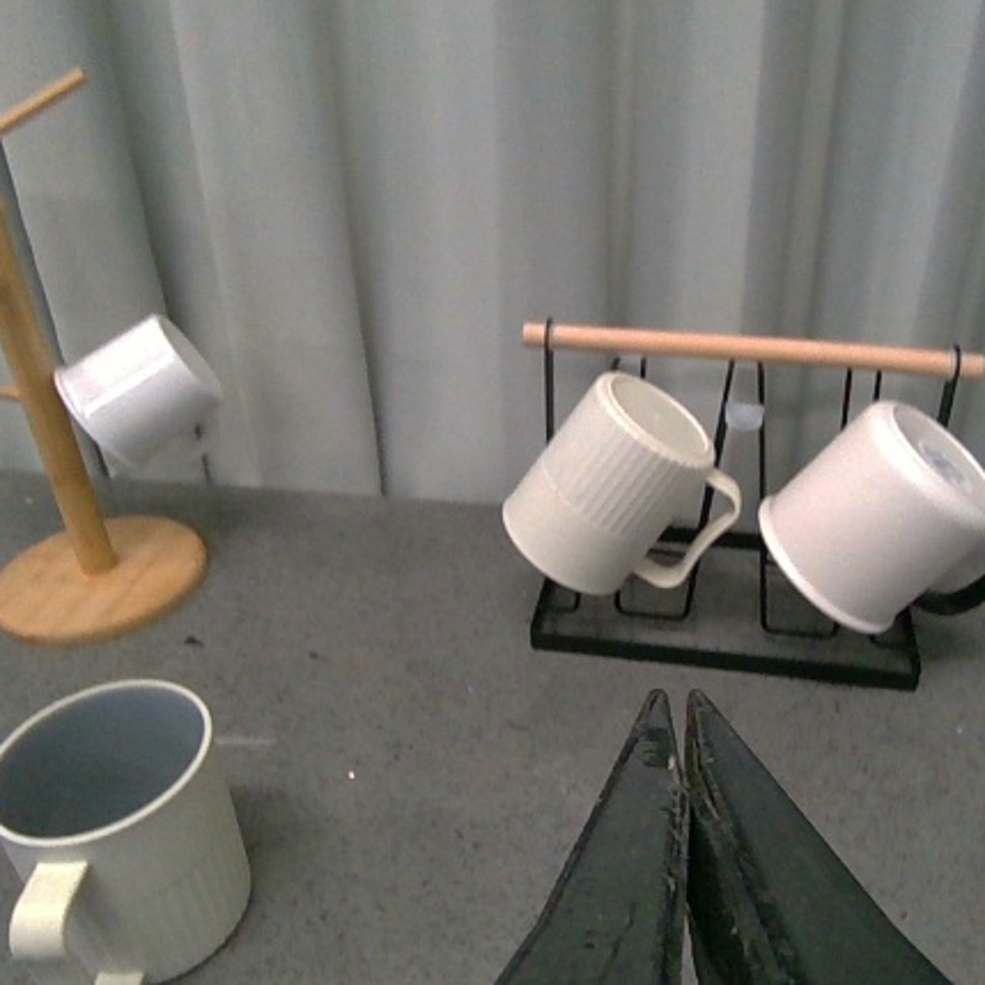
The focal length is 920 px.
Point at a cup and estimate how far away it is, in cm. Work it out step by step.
Location: (104, 795)
Opposite edges: (75, 696), (149, 983)
Apparent size = √((149 - 75)² + (983 - 696)²) = 296 px
Actual size ≈ 11.5 cm
Distance from the camera = focal length · actual size / apparent size = 920 · 11.5 / 296 = 35.7 cm
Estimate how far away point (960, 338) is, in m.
0.616
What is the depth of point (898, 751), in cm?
47.3
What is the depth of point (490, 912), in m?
0.392
